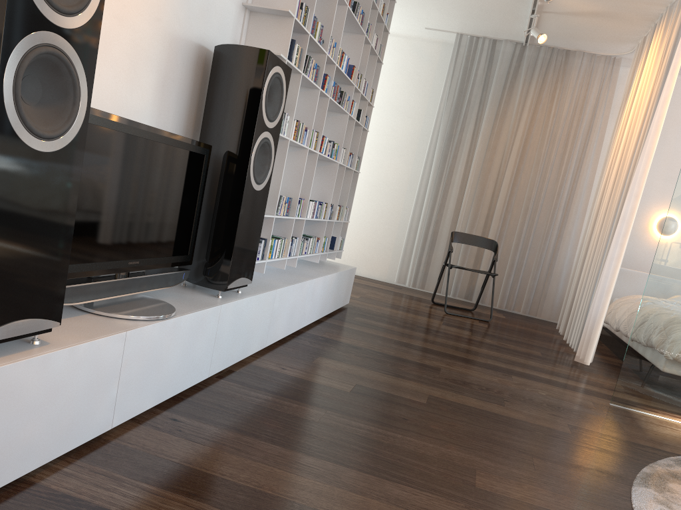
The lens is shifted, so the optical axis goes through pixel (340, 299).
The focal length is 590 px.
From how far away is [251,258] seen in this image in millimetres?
2605

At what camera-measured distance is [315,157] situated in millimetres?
3506

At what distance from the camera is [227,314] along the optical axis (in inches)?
94.8

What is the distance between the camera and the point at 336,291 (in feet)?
14.1

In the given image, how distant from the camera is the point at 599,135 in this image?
236 inches

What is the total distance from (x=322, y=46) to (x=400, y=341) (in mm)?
1877

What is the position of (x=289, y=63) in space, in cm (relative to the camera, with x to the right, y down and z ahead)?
(-24, -110, 275)

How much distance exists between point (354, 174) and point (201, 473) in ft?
11.1

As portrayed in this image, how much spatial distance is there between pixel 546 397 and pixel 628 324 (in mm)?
1831

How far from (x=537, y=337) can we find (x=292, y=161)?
3.06 meters

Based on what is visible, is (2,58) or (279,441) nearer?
(2,58)

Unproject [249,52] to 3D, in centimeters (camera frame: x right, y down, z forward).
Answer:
(-35, -95, 227)

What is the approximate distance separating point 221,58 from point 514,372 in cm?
255

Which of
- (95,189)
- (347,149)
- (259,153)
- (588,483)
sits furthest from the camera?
(347,149)

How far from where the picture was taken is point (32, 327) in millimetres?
1370

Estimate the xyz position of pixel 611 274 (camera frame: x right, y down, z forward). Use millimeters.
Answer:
(1895, -172, 4112)

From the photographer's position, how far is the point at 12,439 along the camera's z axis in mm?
1357

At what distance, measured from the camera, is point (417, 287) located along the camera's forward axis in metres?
6.57

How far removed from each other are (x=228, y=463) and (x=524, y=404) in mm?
1841

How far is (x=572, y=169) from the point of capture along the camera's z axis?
6069 mm

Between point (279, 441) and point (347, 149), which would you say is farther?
point (347, 149)

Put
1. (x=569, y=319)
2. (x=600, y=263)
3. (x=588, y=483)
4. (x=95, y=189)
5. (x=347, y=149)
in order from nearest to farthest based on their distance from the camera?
1. (x=95, y=189)
2. (x=588, y=483)
3. (x=347, y=149)
4. (x=600, y=263)
5. (x=569, y=319)

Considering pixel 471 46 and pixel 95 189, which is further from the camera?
pixel 471 46
